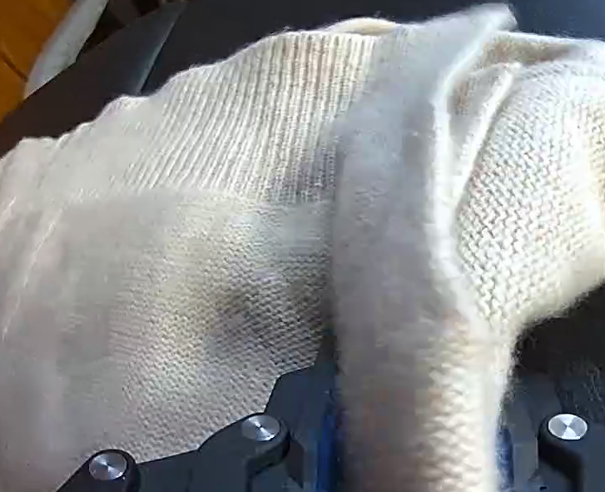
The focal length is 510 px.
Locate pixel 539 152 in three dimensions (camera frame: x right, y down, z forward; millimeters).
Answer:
(51, -20, 102)

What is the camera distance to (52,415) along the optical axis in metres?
0.159

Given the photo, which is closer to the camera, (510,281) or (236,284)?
(510,281)

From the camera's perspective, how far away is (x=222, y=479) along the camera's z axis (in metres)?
0.073

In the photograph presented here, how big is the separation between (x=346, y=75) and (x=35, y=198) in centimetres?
19.1

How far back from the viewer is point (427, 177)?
0.106 metres

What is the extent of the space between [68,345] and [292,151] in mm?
108

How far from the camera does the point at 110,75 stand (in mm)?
400

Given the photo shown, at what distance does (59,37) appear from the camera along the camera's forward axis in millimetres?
732

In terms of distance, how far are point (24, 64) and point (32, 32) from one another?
10.4 cm

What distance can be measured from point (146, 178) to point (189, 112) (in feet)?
0.119

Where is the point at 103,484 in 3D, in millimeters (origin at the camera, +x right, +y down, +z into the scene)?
(-34, 39, 74)

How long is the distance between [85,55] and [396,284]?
51.4cm

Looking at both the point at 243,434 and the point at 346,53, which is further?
the point at 346,53

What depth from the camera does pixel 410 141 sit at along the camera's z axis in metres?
0.120

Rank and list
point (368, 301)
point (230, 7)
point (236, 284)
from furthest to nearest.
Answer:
point (230, 7) > point (236, 284) > point (368, 301)

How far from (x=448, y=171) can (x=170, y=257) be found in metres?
0.099

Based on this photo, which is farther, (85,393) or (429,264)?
(85,393)

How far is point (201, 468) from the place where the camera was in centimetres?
7.6

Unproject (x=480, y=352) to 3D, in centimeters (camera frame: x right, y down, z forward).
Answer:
(2.9, 1.8, 8.2)

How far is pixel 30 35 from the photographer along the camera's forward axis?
3.952 ft

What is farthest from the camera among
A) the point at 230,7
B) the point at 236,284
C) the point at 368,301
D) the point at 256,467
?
the point at 230,7

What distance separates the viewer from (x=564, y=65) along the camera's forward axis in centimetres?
11.9
